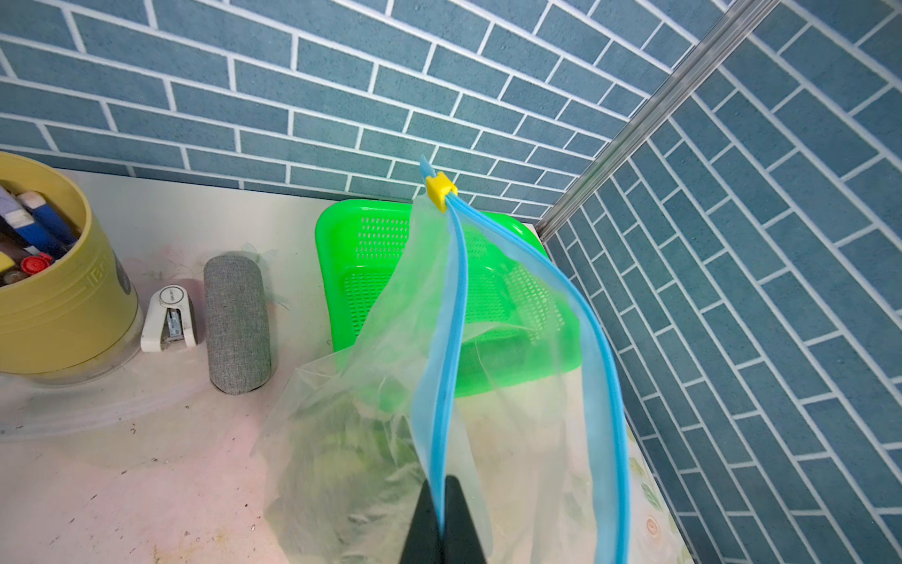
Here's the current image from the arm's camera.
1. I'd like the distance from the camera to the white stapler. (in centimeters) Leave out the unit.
33.5
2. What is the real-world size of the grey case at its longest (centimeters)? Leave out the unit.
16.1
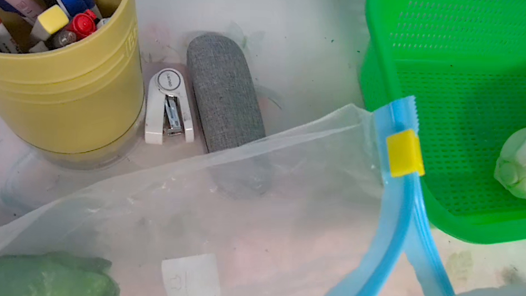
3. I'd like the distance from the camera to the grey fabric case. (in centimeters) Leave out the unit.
35.3
